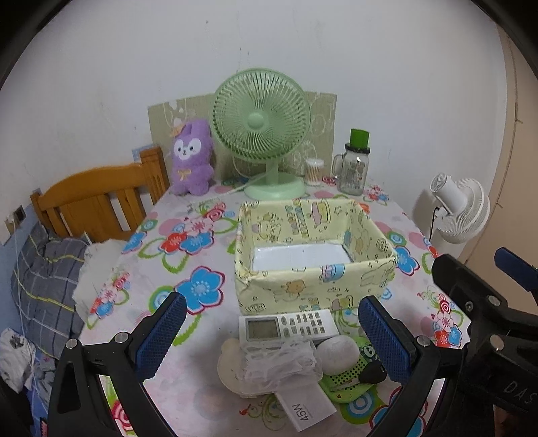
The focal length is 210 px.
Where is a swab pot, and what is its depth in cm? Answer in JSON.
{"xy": [314, 171], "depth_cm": 57.7}
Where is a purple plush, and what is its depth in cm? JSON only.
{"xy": [192, 161], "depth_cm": 51.7}
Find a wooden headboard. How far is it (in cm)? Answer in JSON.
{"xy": [98, 195], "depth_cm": 60.2}
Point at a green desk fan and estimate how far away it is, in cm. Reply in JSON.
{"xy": [262, 134], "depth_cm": 38.3}
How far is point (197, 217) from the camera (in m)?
0.473
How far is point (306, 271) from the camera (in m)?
0.209
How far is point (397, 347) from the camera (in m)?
0.061
